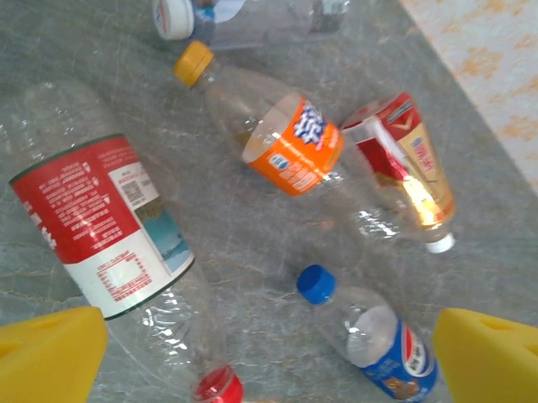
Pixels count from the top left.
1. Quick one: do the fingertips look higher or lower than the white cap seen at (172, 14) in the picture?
lower
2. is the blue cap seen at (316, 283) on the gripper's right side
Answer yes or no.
yes
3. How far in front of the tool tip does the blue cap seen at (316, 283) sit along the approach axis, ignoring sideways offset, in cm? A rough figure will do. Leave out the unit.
15
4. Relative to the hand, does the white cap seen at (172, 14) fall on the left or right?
left
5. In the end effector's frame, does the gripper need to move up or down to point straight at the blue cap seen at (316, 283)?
down
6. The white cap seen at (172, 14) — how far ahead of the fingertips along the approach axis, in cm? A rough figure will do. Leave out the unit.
19
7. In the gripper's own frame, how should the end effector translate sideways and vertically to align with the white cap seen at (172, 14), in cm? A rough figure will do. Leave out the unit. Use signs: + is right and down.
-7, -9
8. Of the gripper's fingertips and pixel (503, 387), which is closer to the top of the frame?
the gripper's fingertips
